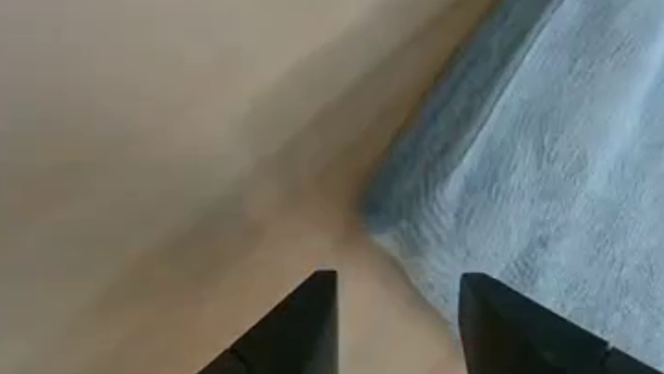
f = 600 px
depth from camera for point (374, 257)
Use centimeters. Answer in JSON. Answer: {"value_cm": 12.5}
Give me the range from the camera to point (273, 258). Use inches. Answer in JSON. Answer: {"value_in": 4.5}
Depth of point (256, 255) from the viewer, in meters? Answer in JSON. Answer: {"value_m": 0.113}
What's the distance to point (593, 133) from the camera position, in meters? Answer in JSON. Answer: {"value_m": 0.147}
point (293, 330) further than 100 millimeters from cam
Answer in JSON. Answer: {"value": false}
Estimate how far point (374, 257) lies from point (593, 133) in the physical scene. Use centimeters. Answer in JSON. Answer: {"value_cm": 6.7}
